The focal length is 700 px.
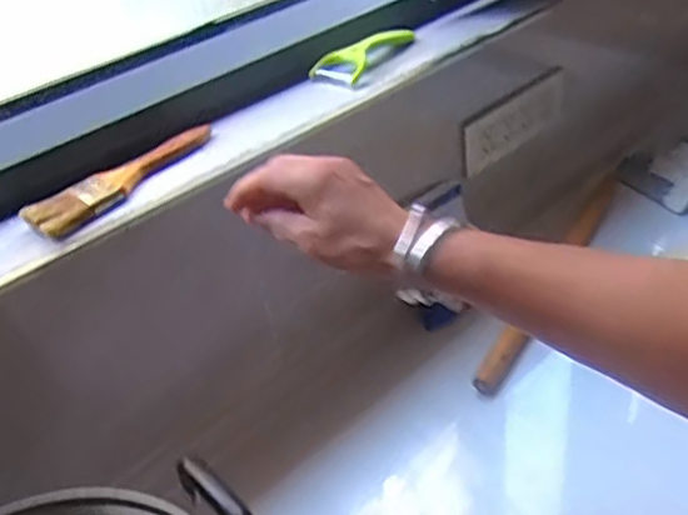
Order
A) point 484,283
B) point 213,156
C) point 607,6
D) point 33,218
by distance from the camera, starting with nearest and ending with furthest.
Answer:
point 484,283
point 33,218
point 213,156
point 607,6

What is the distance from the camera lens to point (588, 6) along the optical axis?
1.382 meters

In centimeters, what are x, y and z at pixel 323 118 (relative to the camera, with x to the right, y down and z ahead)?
(-2.0, -13.3, 67.1)

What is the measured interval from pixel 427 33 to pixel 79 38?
1760 millimetres

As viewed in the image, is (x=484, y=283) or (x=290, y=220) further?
(x=290, y=220)

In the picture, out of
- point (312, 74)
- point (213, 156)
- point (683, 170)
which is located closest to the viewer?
point (213, 156)

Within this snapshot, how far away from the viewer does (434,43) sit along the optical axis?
840 millimetres

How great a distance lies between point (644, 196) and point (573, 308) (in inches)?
28.89

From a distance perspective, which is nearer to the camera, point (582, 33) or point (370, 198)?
point (370, 198)

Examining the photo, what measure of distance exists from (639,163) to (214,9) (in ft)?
5.785

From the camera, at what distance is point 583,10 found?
1.394m

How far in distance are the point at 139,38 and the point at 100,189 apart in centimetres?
193.7

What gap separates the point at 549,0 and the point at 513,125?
2.095 ft

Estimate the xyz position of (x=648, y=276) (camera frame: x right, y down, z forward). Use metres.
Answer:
(0.151, 0.010, 0.350)

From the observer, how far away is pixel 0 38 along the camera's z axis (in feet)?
6.989

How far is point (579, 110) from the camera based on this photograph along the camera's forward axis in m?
1.018

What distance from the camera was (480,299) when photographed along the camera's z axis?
15.69 inches

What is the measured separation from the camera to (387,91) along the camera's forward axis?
27.63 inches

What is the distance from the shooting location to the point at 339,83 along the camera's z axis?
0.717 meters

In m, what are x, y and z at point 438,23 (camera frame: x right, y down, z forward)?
(0.111, -0.275, 0.827)

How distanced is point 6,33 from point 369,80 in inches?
72.29

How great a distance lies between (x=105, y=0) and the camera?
2246 millimetres

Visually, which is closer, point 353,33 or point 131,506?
point 131,506
